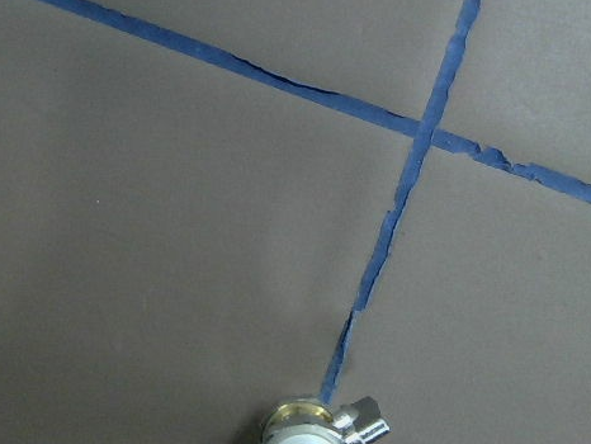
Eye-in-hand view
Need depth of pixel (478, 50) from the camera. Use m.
about 0.330m

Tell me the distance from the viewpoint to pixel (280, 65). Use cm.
about 32.8cm

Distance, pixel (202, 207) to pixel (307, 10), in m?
about 0.125m

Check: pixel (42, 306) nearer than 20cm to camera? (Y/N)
N

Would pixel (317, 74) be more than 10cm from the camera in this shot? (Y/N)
Y

